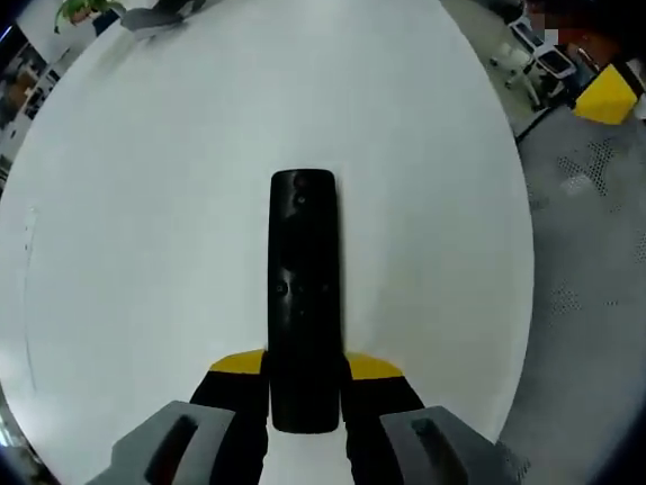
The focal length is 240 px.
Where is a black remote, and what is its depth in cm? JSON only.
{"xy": [303, 262], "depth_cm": 11.6}
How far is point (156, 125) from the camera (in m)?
0.172
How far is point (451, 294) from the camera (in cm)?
12.7
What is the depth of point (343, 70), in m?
0.174
